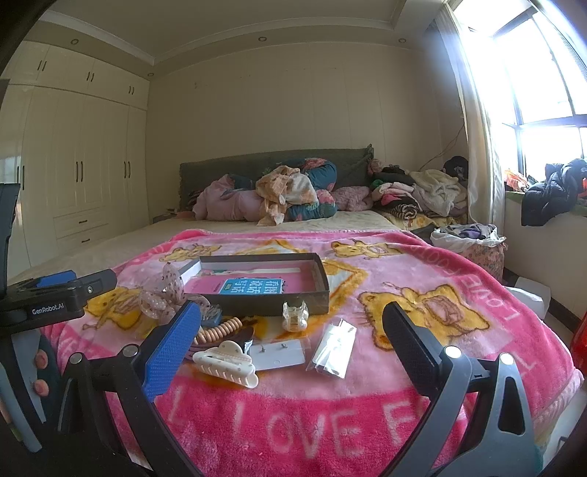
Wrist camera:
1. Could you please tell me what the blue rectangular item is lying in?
The blue rectangular item is lying in a dark-rimmed tray with a pink base.
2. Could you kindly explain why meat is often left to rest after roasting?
Resting lets the juices settle back through the meat, so it stays moist when it is cut.
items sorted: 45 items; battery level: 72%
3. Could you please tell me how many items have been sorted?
45 items have been sorted.
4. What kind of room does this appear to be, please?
A bedroom
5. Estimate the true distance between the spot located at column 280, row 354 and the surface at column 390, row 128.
around 261 centimetres
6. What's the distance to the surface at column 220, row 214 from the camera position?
around 161 centimetres
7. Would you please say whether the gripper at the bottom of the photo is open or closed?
The gripper is open.
